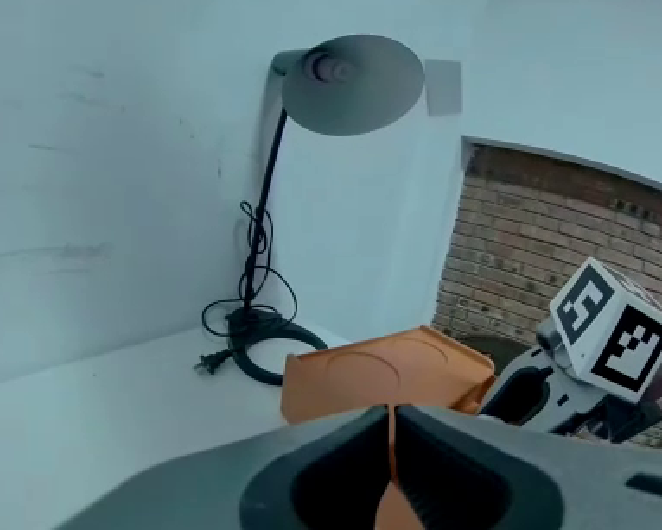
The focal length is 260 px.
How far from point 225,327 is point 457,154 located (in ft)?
3.496

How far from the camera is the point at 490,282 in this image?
3.544ft

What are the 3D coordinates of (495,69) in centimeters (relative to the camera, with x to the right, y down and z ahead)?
(66.8, -88.0, 85.3)

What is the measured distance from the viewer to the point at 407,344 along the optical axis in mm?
355

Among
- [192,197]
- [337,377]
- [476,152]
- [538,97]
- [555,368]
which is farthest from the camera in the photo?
[476,152]

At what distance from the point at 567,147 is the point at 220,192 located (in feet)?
3.930

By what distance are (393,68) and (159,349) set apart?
470 millimetres

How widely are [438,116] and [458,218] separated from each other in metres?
0.481

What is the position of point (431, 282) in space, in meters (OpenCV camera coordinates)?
(0.453, 0.077, 1.125)

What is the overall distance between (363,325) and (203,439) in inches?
33.08

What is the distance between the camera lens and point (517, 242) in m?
0.995

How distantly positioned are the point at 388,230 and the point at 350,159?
0.385m

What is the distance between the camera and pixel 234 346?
38.4 cm

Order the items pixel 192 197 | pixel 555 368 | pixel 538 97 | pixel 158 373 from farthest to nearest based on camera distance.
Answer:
1. pixel 538 97
2. pixel 192 197
3. pixel 158 373
4. pixel 555 368

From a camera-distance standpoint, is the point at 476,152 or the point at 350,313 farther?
the point at 476,152

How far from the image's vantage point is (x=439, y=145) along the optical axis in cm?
97.3

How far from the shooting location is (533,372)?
189mm

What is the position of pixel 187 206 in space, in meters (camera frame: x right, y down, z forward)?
(-0.219, -0.089, 0.386)

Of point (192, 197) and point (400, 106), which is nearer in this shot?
point (400, 106)

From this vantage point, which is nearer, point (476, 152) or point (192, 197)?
point (192, 197)

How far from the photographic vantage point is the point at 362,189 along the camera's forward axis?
761 mm

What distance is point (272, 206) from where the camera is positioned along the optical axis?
52.0cm

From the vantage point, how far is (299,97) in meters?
0.274
